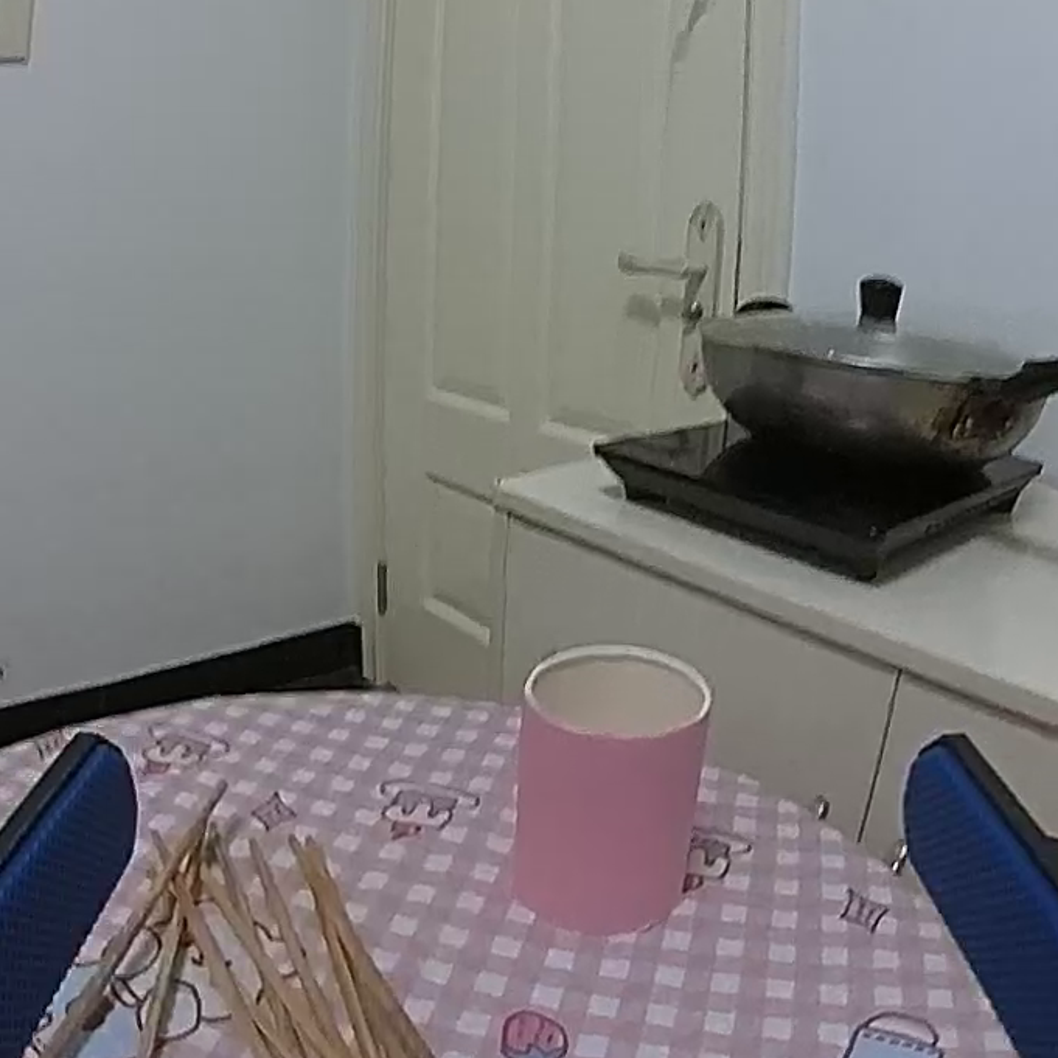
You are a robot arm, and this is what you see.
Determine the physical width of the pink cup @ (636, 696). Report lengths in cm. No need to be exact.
8cm.

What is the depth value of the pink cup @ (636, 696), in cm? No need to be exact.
44cm.

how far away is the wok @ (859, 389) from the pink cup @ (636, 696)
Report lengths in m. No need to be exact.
0.36m.

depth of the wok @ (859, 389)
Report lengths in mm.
683mm.

